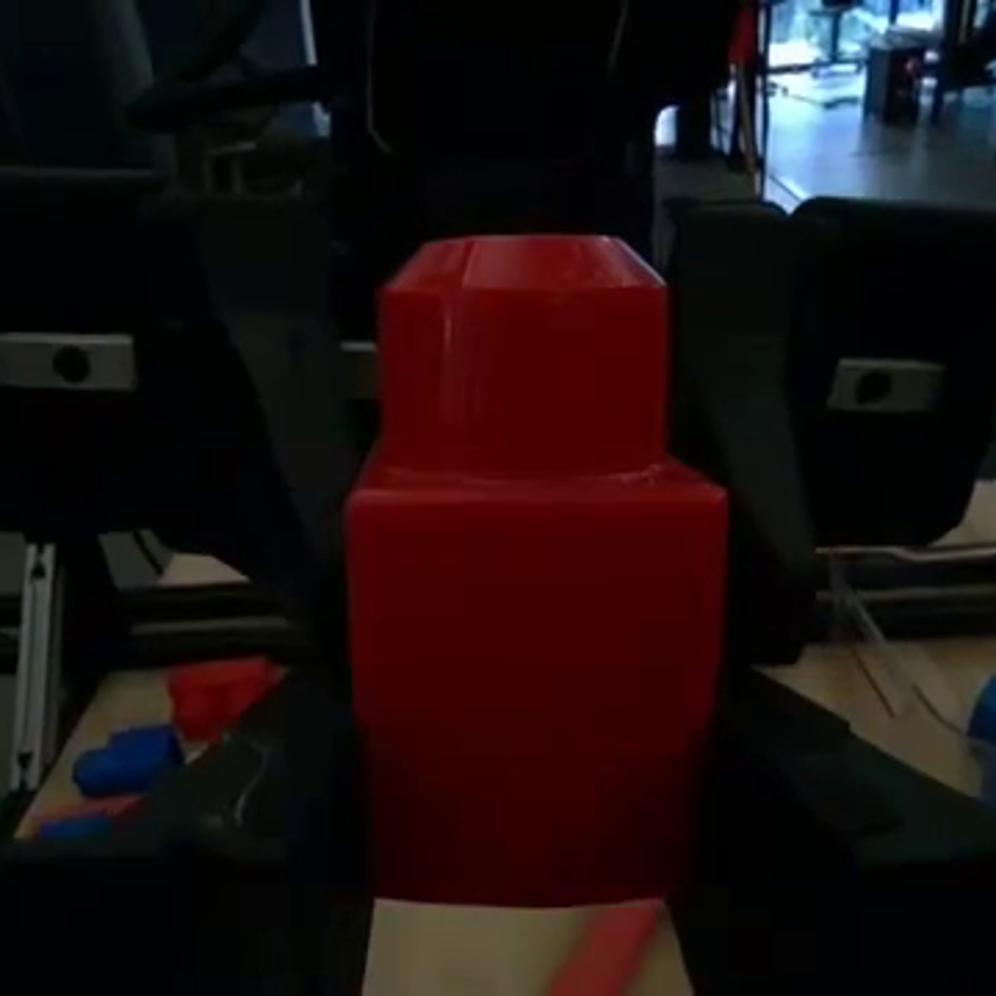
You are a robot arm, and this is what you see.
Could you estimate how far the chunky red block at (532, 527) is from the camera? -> 7.8cm
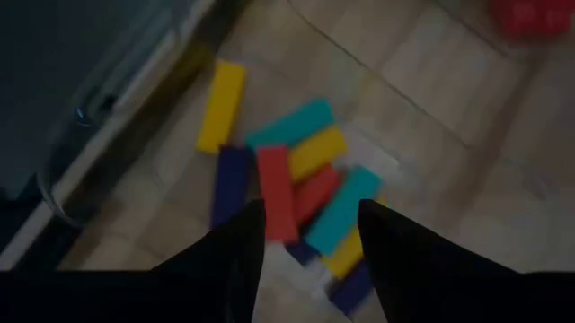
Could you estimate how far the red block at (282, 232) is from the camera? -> 22.2cm
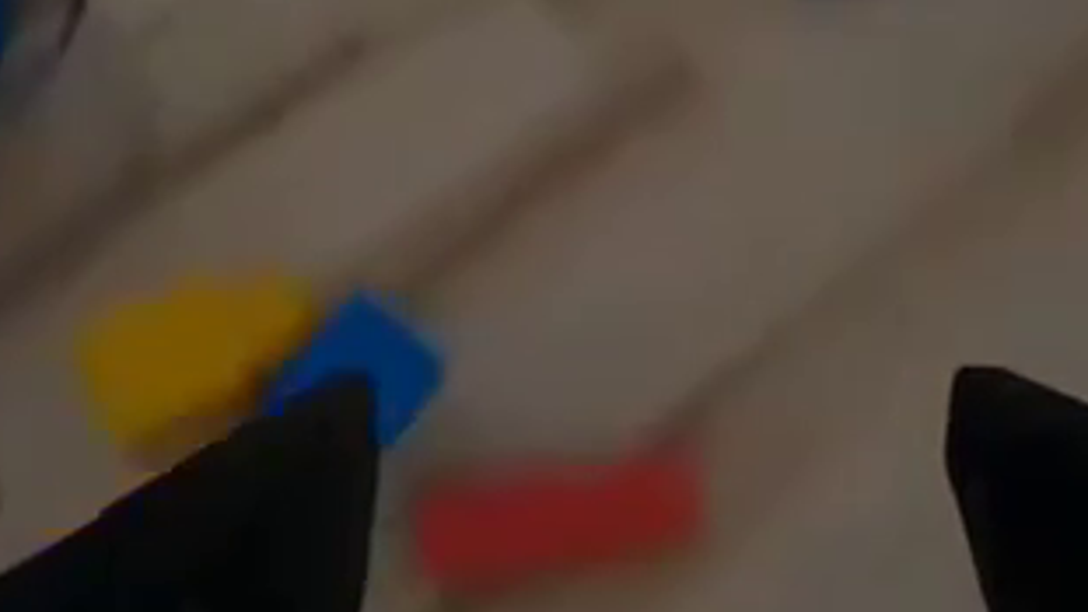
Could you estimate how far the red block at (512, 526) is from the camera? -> 30.3cm
